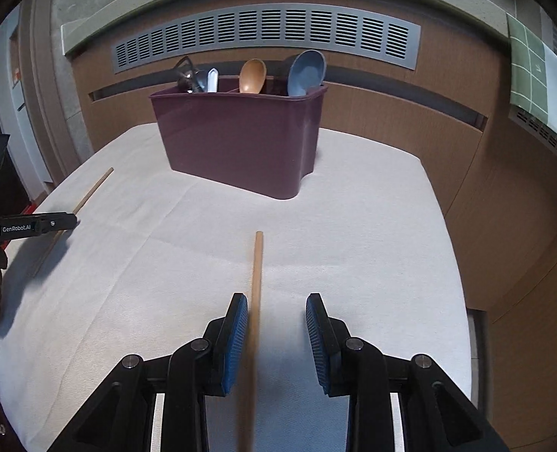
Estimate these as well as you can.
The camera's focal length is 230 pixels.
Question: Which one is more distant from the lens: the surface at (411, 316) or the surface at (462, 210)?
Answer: The surface at (462, 210).

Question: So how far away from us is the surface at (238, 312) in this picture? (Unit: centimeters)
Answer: ~10.5 centimeters.

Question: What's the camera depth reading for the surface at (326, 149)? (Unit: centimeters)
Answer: ~31.5 centimeters.

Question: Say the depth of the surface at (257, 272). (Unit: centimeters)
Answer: ~17.1 centimeters.

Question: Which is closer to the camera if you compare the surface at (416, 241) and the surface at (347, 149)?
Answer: The surface at (416, 241).

